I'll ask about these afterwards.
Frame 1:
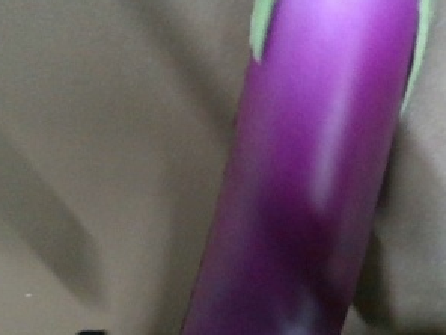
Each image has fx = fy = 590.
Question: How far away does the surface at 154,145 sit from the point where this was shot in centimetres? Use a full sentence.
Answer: The distance between the lens and the surface at 154,145 is 16.3 centimetres.

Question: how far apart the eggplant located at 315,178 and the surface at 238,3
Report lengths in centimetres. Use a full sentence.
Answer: The estimated distance from the surface at 238,3 to the eggplant located at 315,178 is 5.6 centimetres.

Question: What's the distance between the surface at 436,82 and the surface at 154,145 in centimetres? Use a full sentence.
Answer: From the surface at 436,82 to the surface at 154,145 it is 7.7 centimetres.

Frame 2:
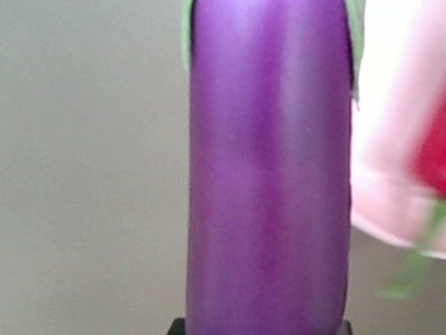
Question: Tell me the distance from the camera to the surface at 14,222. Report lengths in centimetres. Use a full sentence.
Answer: The camera sees the surface at 14,222 at a depth of 34.3 centimetres.

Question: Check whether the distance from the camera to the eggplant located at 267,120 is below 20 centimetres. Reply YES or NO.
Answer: YES.

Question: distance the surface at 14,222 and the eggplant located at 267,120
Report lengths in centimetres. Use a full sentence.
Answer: Taking depth into account, the surface at 14,222 and the eggplant located at 267,120 are 26.5 centimetres apart.

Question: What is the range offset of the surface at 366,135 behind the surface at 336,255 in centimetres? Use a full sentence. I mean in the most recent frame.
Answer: The front-to-back separation from the surface at 336,255 back to the surface at 366,135 is 14.8 centimetres.

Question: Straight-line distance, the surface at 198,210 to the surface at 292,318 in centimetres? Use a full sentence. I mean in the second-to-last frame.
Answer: Measured point to point, the surface at 198,210 and the surface at 292,318 are 5.1 centimetres apart.

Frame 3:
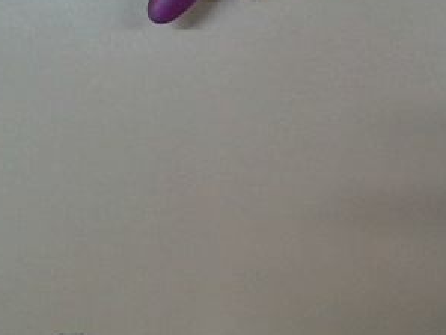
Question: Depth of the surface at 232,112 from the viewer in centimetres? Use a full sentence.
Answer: The surface at 232,112 lies at roughly 62.5 centimetres from the camera.

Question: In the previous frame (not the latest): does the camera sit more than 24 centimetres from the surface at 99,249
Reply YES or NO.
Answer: YES.

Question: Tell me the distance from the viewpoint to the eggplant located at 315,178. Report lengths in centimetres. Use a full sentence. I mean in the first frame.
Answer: The distance between the lens and the eggplant located at 315,178 is 11.4 centimetres.

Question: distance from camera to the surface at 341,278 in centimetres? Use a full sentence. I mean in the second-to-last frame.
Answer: The image puts the surface at 341,278 at a depth of 12.8 centimetres.

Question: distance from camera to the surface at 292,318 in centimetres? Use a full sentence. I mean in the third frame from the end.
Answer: The camera is separated from the surface at 292,318 by 12.4 centimetres.

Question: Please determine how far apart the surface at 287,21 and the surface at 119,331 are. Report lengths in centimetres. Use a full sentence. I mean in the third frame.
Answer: Going straight from the surface at 287,21 to the surface at 119,331 covers 40.0 centimetres.

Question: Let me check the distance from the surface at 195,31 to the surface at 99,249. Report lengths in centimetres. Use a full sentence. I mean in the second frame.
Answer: The surface at 195,31 and the surface at 99,249 are 23.5 centimetres apart.

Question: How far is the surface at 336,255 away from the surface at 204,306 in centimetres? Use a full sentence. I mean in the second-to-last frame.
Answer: As the crow flies, the surface at 336,255 to the surface at 204,306 is 3.1 centimetres.

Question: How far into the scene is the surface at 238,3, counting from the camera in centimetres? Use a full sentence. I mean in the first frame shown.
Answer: The distance from the camera to the surface at 238,3 is 14.6 centimetres.

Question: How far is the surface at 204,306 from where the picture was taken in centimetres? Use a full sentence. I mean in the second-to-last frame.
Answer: From the lens, the surface at 204,306 is about 12.8 centimetres away.

